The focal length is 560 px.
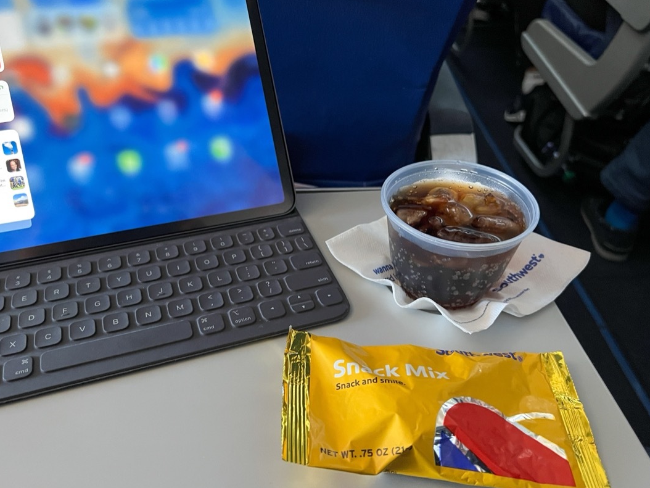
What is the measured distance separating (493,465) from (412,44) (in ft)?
1.41

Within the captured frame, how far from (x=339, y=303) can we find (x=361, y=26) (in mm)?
298

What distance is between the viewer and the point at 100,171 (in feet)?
1.70

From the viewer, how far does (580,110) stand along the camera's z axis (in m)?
1.41

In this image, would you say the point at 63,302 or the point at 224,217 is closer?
the point at 63,302

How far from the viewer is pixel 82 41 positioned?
1.64 feet

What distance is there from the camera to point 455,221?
1.59ft

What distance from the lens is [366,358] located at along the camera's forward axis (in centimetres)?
43

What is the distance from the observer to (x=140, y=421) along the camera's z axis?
40 centimetres

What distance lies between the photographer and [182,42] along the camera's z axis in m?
0.53

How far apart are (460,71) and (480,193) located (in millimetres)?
1958

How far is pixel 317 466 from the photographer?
0.36 m

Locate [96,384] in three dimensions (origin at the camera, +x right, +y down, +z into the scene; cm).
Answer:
(-17, 11, 42)

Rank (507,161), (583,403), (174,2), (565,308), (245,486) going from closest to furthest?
(245,486)
(583,403)
(174,2)
(565,308)
(507,161)

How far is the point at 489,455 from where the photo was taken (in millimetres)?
372

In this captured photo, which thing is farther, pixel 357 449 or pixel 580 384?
pixel 580 384

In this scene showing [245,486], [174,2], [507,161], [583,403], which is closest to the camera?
[245,486]

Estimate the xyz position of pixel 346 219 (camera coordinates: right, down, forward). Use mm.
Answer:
(23, -27, 606)

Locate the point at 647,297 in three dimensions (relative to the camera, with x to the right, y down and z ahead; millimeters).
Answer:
(797, 131, 1414)

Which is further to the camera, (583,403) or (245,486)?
(583,403)

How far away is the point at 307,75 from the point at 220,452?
412mm

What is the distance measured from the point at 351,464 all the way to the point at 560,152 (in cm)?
145

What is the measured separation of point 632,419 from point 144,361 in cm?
106
